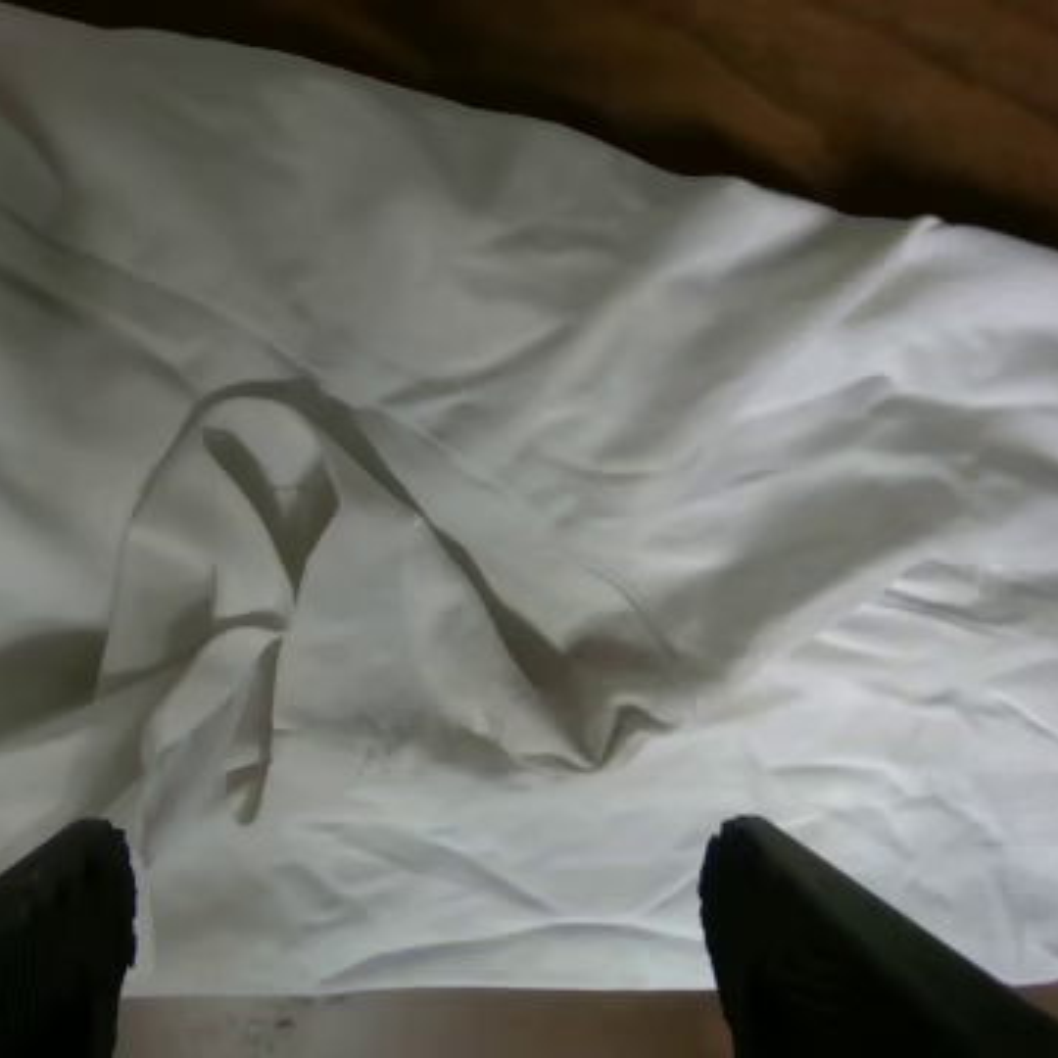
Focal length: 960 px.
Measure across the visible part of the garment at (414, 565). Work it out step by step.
Real size ≈ 19.1 cm
Endpoints: (414, 98), (414, 983)
Apparent size = 983 − 98 = 885 px
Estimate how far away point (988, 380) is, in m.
0.20
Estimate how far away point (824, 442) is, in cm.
19.3
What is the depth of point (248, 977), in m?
0.21
